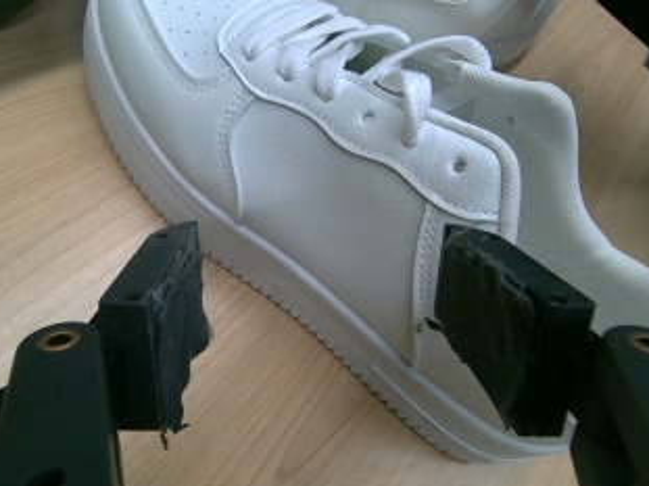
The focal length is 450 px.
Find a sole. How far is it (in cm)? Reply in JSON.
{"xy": [451, 428], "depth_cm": 17.2}
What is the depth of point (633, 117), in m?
0.376
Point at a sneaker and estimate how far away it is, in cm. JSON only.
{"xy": [322, 161], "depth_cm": 14.8}
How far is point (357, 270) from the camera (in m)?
0.153
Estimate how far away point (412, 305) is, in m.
0.147
